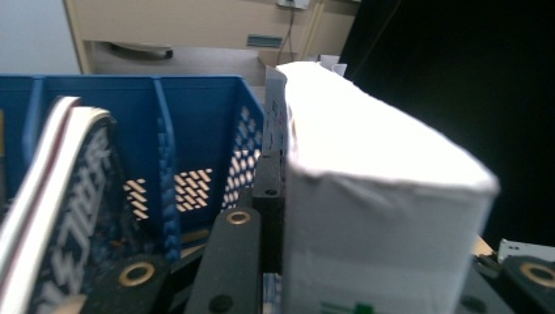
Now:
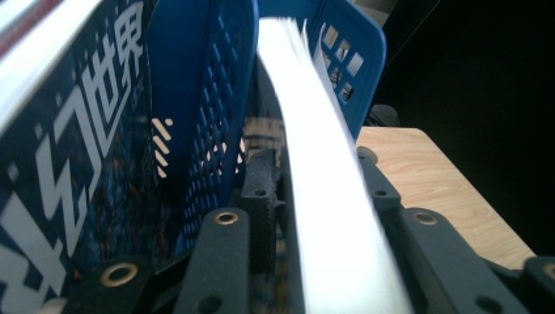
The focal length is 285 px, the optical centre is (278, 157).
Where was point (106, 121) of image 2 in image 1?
[88, 214]
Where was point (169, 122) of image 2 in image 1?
[141, 181]
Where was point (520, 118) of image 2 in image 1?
[483, 106]
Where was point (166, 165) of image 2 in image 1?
[146, 209]
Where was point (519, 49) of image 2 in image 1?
[474, 42]
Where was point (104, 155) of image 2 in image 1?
[89, 235]
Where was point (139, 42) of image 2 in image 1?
[107, 148]
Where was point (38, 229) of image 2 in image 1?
[58, 290]
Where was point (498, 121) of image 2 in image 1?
[464, 110]
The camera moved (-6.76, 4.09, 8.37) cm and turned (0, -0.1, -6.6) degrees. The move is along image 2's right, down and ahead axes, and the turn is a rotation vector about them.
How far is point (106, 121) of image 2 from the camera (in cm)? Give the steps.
Match in image 1: (88, 214)
Lens distortion: small
Without the rotation = (88, 214) rotated by (0, 0.1, 6.6) degrees = (83, 192)
Shift in y = 192 − 121 = 71 px
Pixels from centre = 192 − 157 = 35 px
Depth = (focal length × move down − pixels from centre × move ahead) ÷ shift = (285 × 4.09 − 35 × 8.37) ÷ 71 = (1165.65 − 292.95) ÷ 71 = 872.7 ÷ 71 = 12.3 cm
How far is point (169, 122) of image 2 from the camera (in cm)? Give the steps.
Match in image 1: (141, 181)
Lens distortion: small
Without the rotation = (141, 181) rotated by (0, 0.1, 6.6) degrees = (140, 165)
Shift in y = 165 − 122 = 43 px
Pixels from centre = 165 − 157 = 8 px
Depth = (focal length × move down − pixels from centre × move ahead) ÷ shift = (285 × 4.09 − 8 × 8.37) ÷ 43 = (1165.65 − 66.96) ÷ 43 = 1098.69 ÷ 43 = 25.6 cm
